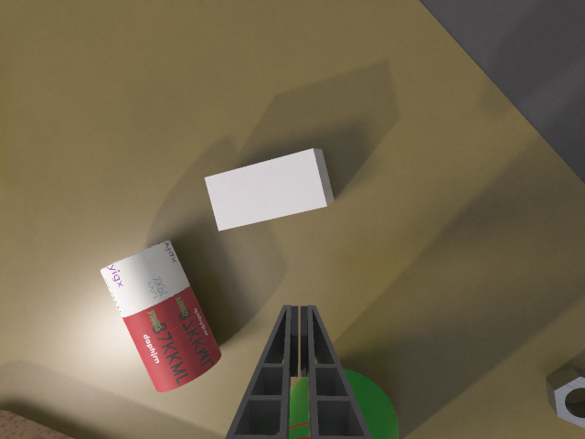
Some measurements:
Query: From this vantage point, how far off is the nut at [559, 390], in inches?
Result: about 6.3 in
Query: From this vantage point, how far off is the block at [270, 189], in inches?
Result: about 6.5 in
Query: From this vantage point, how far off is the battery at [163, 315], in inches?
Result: about 6.9 in
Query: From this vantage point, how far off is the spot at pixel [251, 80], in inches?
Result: about 7.2 in
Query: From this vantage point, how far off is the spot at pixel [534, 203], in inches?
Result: about 6.4 in
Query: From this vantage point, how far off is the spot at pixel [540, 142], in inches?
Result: about 6.3 in
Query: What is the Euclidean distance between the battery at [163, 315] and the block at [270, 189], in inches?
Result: about 2.8 in
